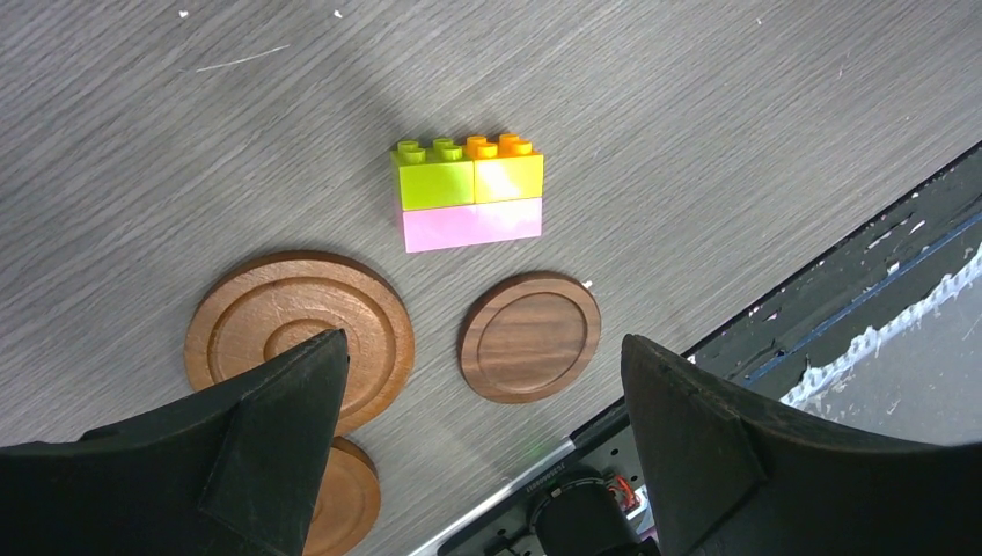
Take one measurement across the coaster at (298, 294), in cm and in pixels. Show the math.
Real size ≈ 10.6 cm
Edges: (203, 302), (410, 368)
Size in pixels = √((410 - 203)² + (368 - 302)²) = 217 px
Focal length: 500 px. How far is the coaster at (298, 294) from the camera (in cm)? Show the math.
Depth = focal length × real size / size in pixels = 500 × 10.6 / 217 = 24.4 cm
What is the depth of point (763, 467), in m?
0.072
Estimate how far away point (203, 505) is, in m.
0.076
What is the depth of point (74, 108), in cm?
18.8
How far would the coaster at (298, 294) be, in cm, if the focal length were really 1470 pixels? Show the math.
Depth = focal length × real size / size in pixels = 1470 × 10.6 / 217 = 71.8 cm
